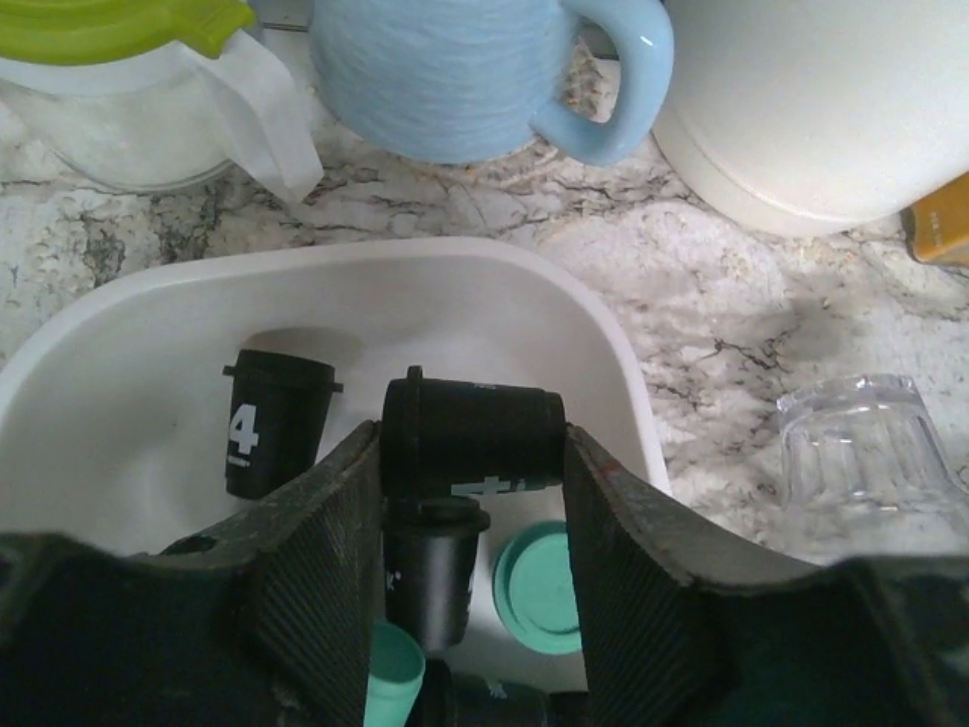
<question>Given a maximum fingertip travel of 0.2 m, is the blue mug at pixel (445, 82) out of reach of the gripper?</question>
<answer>nope</answer>
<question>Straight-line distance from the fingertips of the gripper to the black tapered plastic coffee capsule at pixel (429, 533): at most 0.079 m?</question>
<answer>yep</answer>
